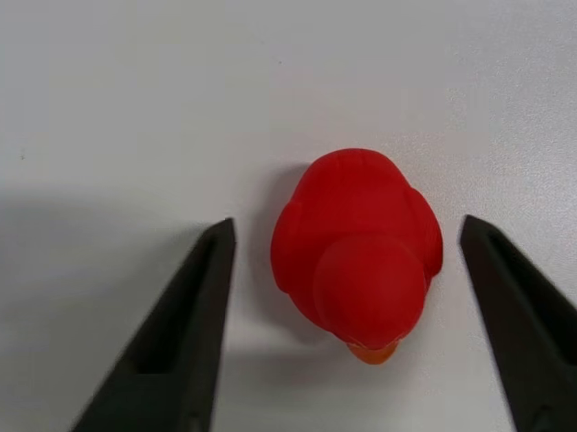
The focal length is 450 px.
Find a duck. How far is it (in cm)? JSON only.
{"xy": [358, 255], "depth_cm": 9.8}
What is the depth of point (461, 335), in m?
0.136
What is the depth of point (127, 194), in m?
0.134
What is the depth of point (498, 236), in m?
0.109
